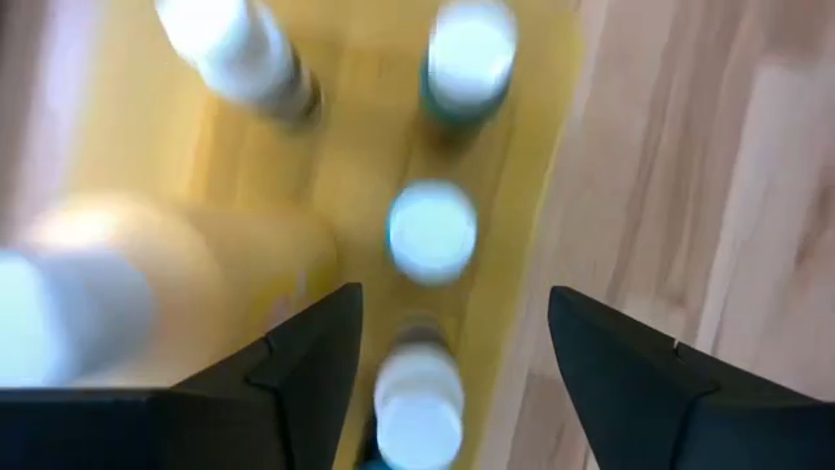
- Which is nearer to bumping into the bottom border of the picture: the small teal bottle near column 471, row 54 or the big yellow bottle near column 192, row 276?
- the big yellow bottle
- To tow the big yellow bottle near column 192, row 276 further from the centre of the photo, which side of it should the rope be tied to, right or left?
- left
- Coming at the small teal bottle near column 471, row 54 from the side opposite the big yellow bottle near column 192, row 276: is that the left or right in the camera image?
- right
